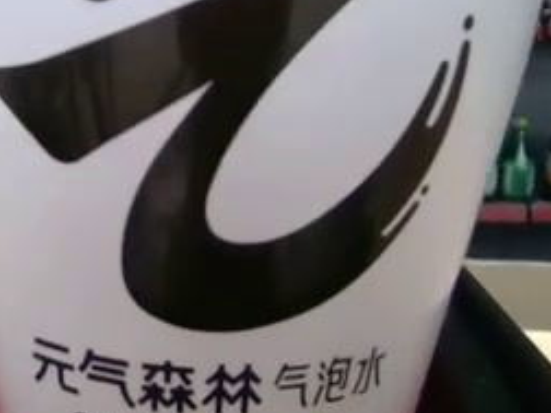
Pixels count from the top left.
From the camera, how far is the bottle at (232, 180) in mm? around 62 mm
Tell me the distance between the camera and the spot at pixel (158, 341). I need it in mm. around 68 mm
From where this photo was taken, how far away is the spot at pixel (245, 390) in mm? around 72 mm
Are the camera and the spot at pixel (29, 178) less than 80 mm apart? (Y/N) Y
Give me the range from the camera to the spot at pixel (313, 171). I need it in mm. around 64 mm
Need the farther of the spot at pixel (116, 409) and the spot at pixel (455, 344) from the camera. the spot at pixel (455, 344)
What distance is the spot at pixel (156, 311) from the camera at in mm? around 67 mm
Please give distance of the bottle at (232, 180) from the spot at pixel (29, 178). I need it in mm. around 18 mm
